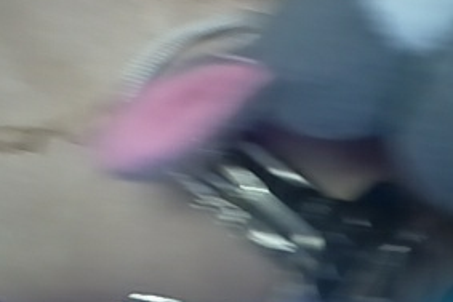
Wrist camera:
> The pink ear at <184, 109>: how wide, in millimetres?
Approx. 11 mm
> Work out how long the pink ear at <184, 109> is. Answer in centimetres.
Approx. 2.5 cm
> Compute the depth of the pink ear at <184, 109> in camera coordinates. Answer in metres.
Approx. 0.071 m
